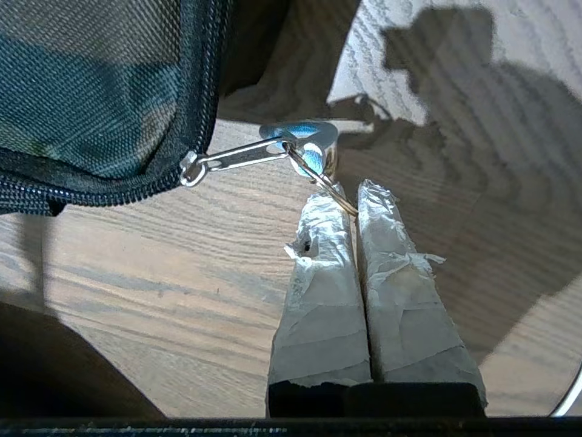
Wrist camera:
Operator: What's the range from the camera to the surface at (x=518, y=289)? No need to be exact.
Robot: 32 cm.
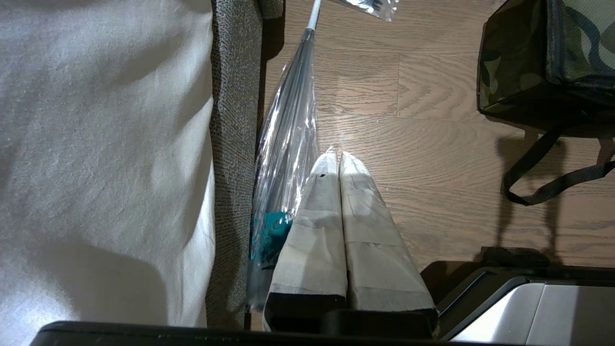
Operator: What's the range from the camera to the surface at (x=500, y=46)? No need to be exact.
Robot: 55 cm.
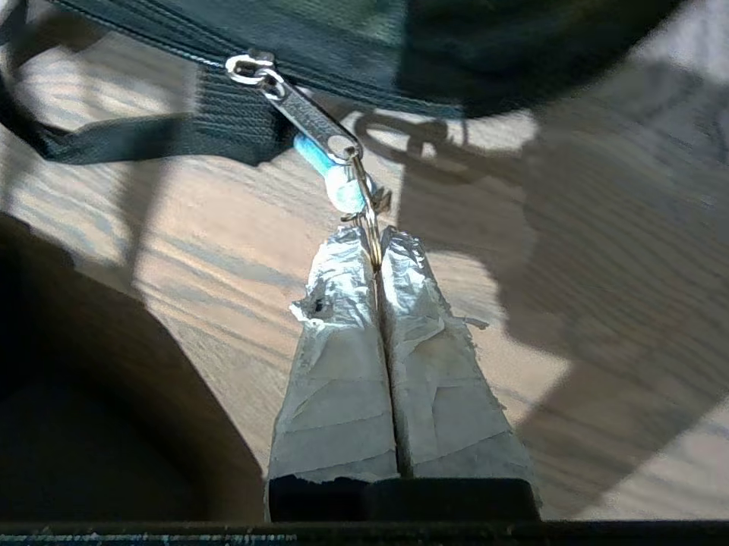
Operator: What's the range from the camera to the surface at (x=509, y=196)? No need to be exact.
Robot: 28 cm.
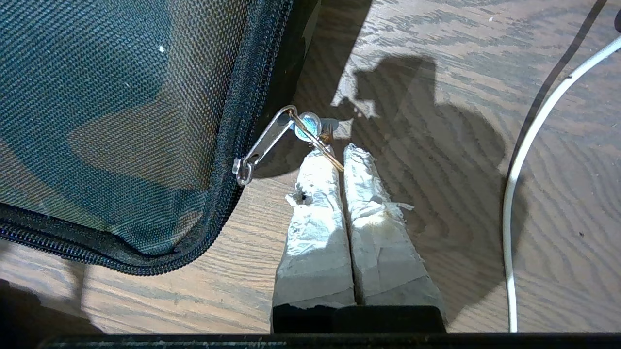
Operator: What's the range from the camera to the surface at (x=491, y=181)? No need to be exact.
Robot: 29 cm.
